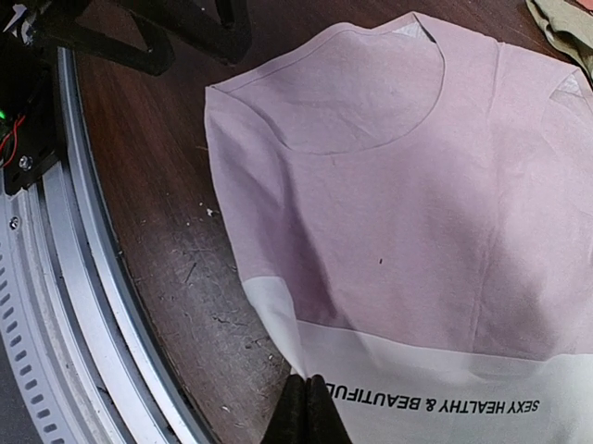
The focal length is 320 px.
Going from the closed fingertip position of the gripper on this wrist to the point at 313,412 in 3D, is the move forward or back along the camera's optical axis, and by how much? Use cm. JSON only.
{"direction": "back", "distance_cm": 2.3}

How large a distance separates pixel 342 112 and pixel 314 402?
15.3 cm

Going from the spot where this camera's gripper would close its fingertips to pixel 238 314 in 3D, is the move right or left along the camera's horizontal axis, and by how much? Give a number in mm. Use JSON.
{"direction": "left", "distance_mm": 33}

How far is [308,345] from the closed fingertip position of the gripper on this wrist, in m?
0.051

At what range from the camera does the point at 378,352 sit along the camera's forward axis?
0.463 feet

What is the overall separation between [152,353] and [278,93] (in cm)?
16.9

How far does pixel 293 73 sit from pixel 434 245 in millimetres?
134

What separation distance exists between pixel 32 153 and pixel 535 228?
34.9 centimetres

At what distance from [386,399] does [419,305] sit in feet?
0.166

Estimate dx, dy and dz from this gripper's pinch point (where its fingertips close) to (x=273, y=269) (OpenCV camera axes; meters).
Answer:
(-0.014, -0.032, 0.053)

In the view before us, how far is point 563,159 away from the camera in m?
0.160

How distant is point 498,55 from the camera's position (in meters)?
0.179

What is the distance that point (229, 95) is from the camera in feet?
0.597

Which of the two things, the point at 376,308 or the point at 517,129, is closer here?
the point at 376,308

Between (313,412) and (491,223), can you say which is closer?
(313,412)

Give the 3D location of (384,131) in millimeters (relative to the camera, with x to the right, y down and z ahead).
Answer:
(48, -51, 172)

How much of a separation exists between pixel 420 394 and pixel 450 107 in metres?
0.167

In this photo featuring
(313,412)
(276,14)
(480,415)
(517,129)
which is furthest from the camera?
(276,14)

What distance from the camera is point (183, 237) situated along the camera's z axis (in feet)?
0.539

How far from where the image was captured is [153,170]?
176 mm

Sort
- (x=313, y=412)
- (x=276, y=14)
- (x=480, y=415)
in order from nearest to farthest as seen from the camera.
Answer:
(x=313, y=412)
(x=480, y=415)
(x=276, y=14)

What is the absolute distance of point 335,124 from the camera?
17.5cm

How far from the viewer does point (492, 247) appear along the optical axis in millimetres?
151

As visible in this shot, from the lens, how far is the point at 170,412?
14.0 cm

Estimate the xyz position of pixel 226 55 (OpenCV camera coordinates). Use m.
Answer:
(-0.029, -0.064, 0.108)

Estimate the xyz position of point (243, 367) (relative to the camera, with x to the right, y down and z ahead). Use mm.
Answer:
(-29, 75, 145)

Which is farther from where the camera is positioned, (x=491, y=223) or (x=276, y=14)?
(x=276, y=14)
